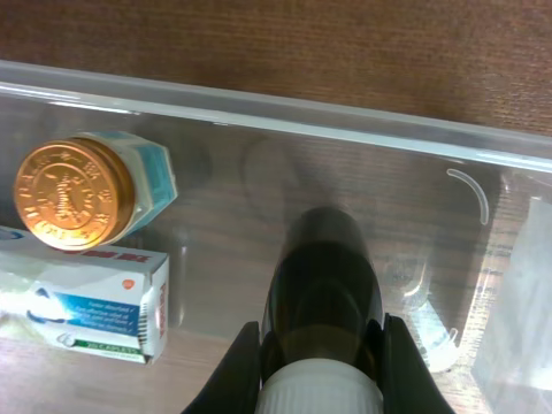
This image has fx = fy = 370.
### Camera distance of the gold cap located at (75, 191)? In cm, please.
roughly 12.6cm

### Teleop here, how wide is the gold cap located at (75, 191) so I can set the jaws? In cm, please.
roughly 4.0cm

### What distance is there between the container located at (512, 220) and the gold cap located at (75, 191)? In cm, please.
roughly 18.1cm

